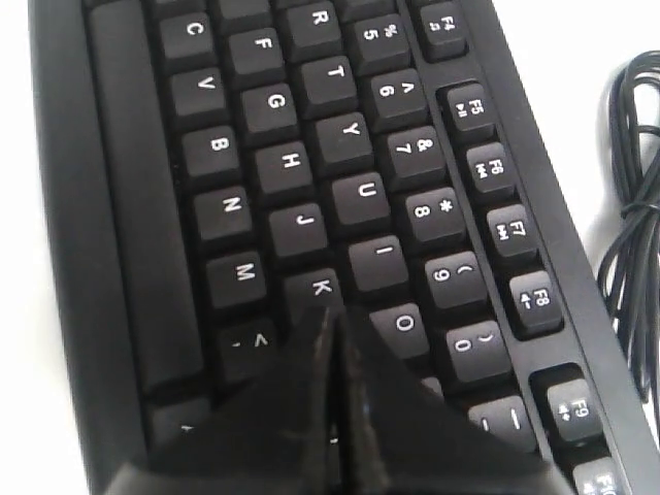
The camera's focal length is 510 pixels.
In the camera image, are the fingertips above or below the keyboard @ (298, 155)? Below.
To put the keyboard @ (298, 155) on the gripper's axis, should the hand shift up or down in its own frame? Up.
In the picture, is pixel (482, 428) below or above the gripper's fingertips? Below.
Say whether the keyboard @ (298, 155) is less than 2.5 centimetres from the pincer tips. No.
